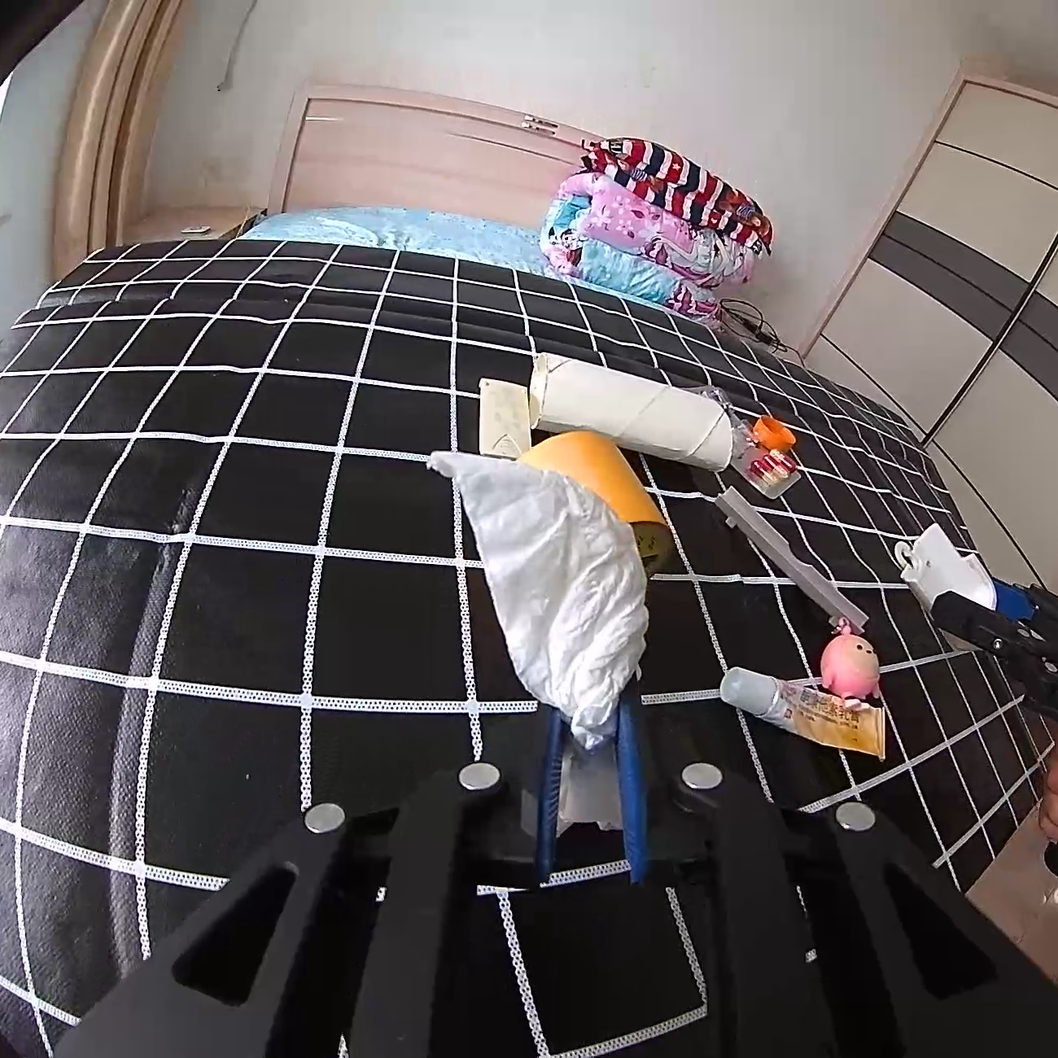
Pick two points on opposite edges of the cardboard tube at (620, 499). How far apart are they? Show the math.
Actual size: about 5.0 cm
Opposite edges: (549, 438), (671, 543)
Size in the image = sqrt((671 - 549)^2 + (543 - 438)^2) = 161 px
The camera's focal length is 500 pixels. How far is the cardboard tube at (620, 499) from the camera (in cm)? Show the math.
Depth = focal length * actual size / size in the image = 500 * 5.0 / 161 = 15.5 cm
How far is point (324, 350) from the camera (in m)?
0.21
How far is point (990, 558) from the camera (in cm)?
132.2
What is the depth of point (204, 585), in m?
0.12
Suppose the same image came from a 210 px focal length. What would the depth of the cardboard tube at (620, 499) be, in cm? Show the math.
Depth = focal length * actual size / size in the image = 210 * 5.0 / 161 = 6.5 cm
